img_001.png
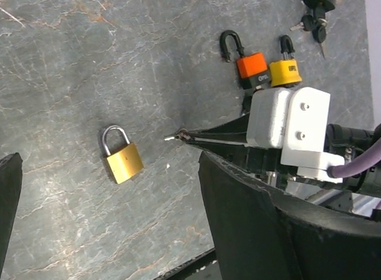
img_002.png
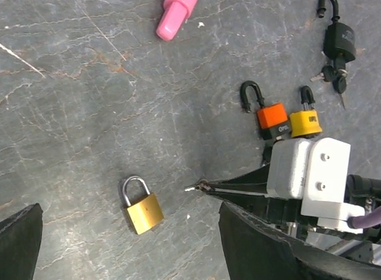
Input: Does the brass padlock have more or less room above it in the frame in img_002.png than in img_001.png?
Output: more
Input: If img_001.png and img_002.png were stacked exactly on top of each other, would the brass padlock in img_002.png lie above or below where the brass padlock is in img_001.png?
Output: below
